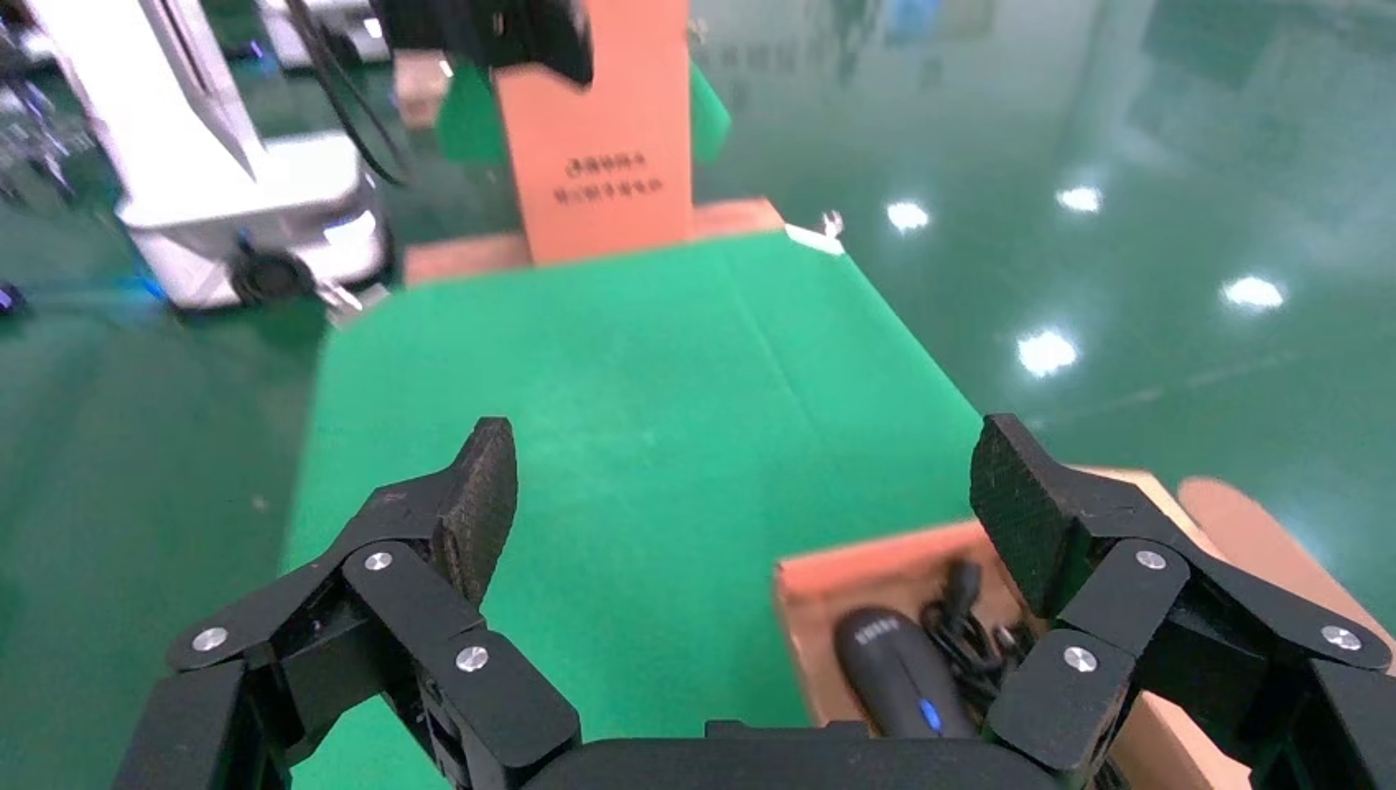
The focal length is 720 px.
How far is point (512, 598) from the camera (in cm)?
51.8
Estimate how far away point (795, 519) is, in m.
0.57
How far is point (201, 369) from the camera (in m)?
1.90
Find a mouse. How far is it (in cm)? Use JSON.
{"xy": [894, 662], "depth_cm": 45.1}
